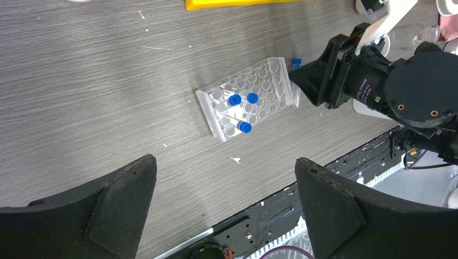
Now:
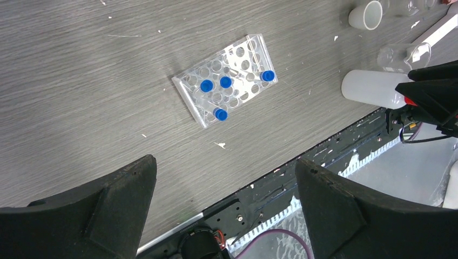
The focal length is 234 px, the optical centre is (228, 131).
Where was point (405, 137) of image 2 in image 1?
[408, 162]
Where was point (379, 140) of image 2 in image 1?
[383, 164]
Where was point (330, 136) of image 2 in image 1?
[337, 158]
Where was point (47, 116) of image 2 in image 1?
[75, 119]
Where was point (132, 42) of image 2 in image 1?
[164, 54]
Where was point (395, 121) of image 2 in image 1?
[398, 147]
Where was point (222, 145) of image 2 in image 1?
[237, 160]
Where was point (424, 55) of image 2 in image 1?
hidden
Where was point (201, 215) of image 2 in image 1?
[211, 230]
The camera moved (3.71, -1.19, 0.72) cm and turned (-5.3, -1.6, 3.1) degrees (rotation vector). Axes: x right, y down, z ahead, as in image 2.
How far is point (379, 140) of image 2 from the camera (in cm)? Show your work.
In image 1: (383, 164)
Lens distortion: small
Corrected for the turn = (383, 164) rotated by (5.3, 1.6, -3.1) degrees = (392, 134)
Shift in x = 392 − 379 = 13 px
Pixels from centre = 392 − 228 = 164 px
Depth = (focal length × move right − pixels from centre × move ahead) / shift = (234 × 3.71 − 164 × 0.72) / 13 = (868.14 − 118.08) / 13 = 750.06 / 13 = 57.7 cm
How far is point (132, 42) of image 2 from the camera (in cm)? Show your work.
In image 1: (164, 54)
Lens distortion: small
Corrected for the turn = (164, 54) rotated by (5.3, 1.6, -3.1) degrees = (164, 33)
Shift in x = 164 − 132 = 32 px
Pixels from centre = 164 − 228 = -64 px
Depth = (focal length × move right − pixels from centre × move ahead) / shift = (234 × 3.71 − (-64) × 0.72) / 32 = (868.14 − (-46.08)) / 32 = 914.22 / 32 = 28.6 cm
